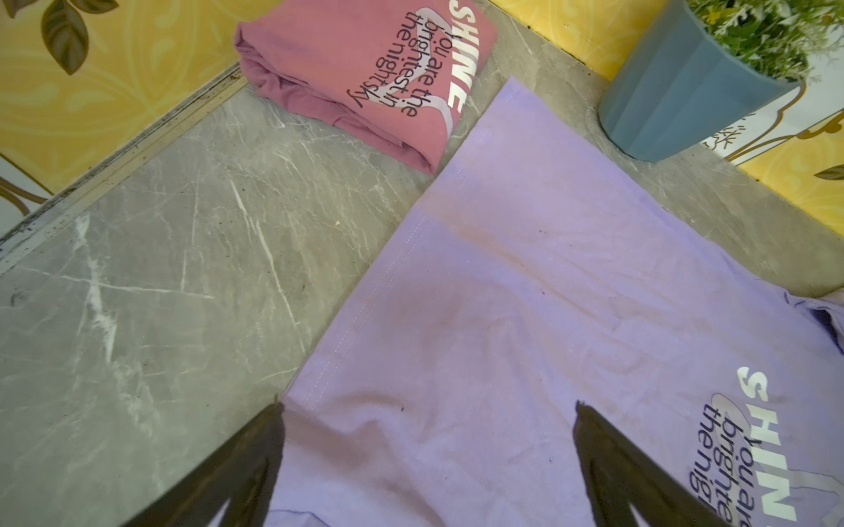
Operator: Is 'go right' good advice for getting the gripper to the potted plant, judging by the camera view?
Robot: yes
Operator: To get the blue-grey ribbed pot at pixel (681, 90) more centred, should the arm rotate the camera a bit right?
Robot: yes
Operator: Which side of the potted plant would you tap to send it away from the middle of the picture, left or right?
Robot: left
